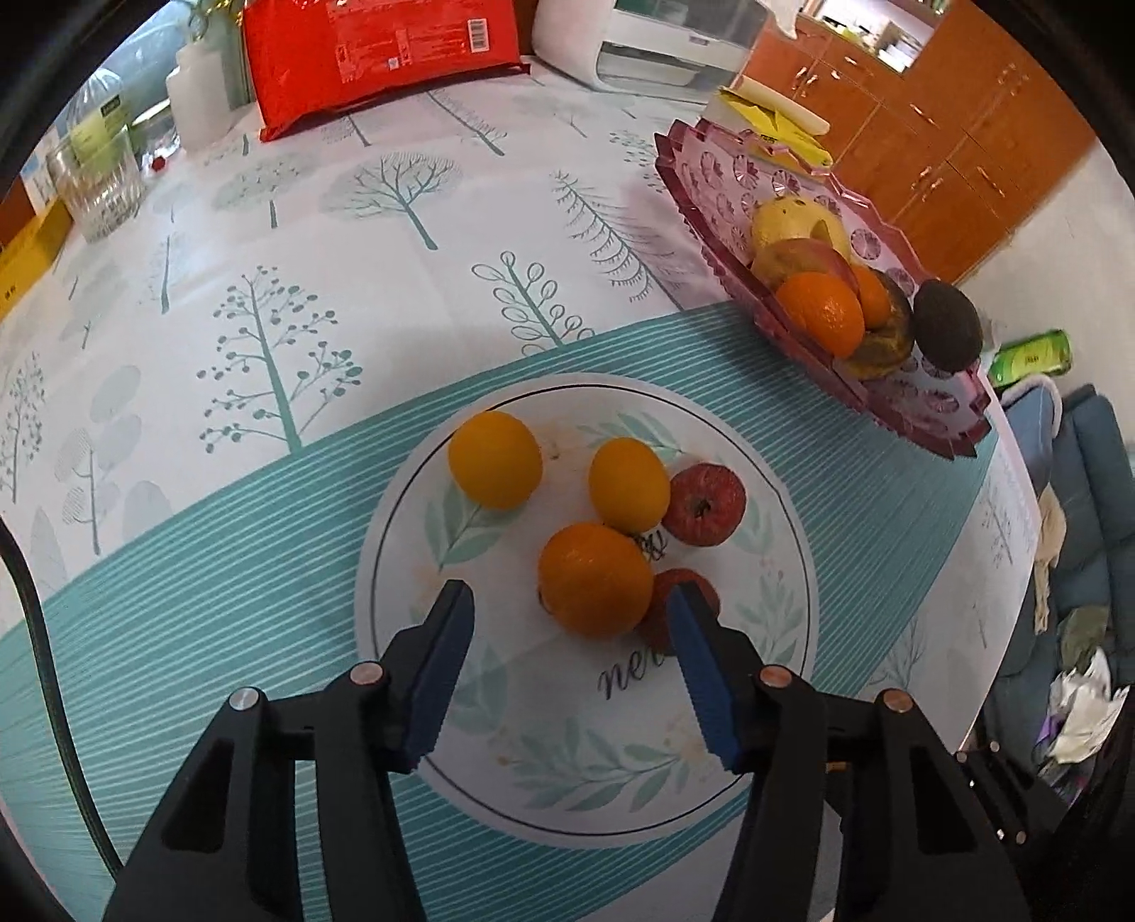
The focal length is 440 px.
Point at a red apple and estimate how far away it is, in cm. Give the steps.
Pixel: (707, 494)
Edges: (696, 545), (715, 464)
Size in the image = √((715 - 696)² + (545 - 464)²) = 83 px
Real size ≈ 3.2 cm
Depth = focal length · real size / size in the image = 440 · 3.2 / 83 = 17.0 cm
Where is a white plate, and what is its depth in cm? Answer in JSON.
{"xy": [569, 740], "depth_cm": 14.1}
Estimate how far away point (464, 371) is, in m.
0.183
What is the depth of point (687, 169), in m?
0.208
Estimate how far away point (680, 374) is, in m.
0.209
